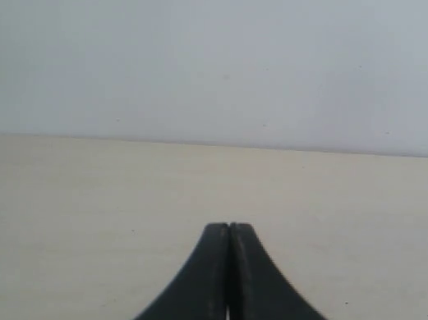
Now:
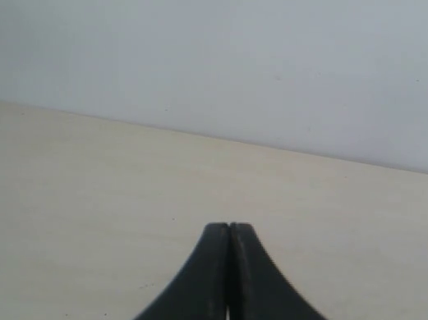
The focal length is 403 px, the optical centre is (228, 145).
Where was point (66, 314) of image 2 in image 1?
out of view
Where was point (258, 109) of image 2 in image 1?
[211, 109]
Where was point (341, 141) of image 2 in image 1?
[295, 132]
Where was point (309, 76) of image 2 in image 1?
[256, 72]
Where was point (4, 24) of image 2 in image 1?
out of view
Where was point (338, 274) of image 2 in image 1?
[300, 263]
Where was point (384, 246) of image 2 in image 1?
[343, 230]
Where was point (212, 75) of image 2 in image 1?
[160, 80]
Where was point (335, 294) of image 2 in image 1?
[299, 283]
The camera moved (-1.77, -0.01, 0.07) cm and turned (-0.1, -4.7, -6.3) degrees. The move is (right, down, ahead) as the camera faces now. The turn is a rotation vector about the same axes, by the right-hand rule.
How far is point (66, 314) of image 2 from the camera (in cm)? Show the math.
Same point in image 1: out of view, so can't triangulate
Depth ≈ 33.5 cm
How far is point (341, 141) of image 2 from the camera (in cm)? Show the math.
Same point in image 1: (295, 132)
Lens distortion: small
Without the rotation = (295, 132) rotated by (0.1, 4.7, 6.3) degrees = (331, 140)
Parallax in x = 331 − 341 = -10 px
Pixels from centre = 331 − 228 = 103 px
Depth = (focal length × move right − pixels from centre × move ahead) / parallax = (403 × (-1.77) − 103 × 0.07) / (-10) = (-713.31 − 7.21) / (-10) = -720.52 / (-10) = 72.1 cm
